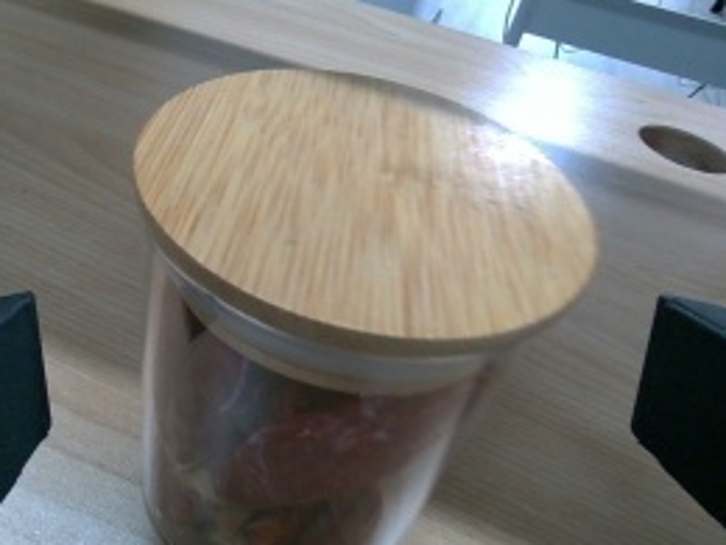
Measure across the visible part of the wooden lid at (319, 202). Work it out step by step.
Physical size ≈ 6.6 cm
Endpoints: (138, 151), (587, 279)
Size in the image = √((587 - 138)² + (279 - 151)²) = 467 px
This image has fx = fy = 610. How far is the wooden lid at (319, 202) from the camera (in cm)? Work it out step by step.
Distance = focal length × physical size / size in the image = 610 × 6.6 / 467 = 8.6 cm
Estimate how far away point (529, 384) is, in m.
0.18
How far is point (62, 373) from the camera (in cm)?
15.8
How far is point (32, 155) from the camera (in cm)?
22.5
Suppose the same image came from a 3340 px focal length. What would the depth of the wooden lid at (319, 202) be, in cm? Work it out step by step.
Distance = focal length × physical size / size in the image = 3340 × 6.6 / 467 = 47.2 cm
